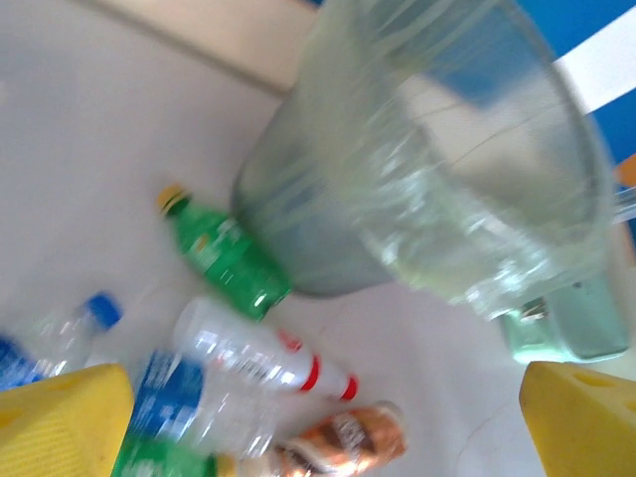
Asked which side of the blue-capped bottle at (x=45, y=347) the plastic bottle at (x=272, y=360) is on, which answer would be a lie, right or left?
left
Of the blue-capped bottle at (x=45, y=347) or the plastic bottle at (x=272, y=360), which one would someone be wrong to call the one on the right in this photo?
the blue-capped bottle
